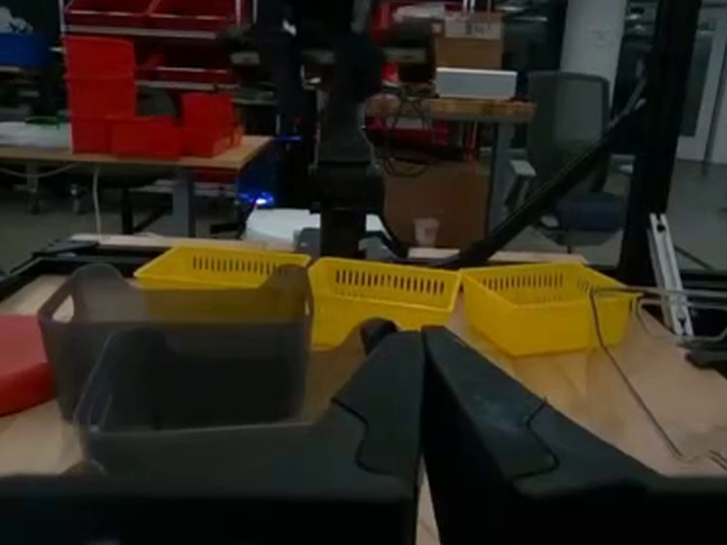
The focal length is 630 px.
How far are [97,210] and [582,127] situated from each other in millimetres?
2561

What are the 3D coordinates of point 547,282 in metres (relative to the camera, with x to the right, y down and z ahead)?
(0.207, 0.011, 0.704)

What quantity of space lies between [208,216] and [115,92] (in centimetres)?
102.1

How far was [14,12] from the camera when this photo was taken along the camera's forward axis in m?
4.067

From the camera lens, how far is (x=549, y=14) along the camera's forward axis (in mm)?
4393

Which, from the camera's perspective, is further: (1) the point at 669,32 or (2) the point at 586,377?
(1) the point at 669,32

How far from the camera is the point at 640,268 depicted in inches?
29.91

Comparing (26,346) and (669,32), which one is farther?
(669,32)

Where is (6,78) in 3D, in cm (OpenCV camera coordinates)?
(-205.0, -111.4, 357.0)

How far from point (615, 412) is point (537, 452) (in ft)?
1.625

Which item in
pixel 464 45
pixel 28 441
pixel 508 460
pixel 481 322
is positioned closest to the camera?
pixel 508 460

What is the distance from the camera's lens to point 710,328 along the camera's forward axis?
683mm

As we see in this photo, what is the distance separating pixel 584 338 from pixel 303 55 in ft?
1.255

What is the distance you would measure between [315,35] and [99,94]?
1876 millimetres

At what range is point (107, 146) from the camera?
2144 millimetres

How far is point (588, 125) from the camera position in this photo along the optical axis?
2978 mm

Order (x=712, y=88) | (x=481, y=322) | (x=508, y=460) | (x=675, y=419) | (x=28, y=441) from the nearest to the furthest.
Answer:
1. (x=508, y=460)
2. (x=28, y=441)
3. (x=675, y=419)
4. (x=481, y=322)
5. (x=712, y=88)

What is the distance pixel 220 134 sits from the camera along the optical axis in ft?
7.197

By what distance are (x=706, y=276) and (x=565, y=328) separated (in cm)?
28.2

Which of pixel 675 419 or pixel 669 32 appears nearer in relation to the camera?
pixel 675 419

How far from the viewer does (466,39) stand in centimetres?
241.0

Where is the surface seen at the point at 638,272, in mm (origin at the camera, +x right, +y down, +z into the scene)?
(337, 0, 762)

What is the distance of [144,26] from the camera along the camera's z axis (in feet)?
10.912
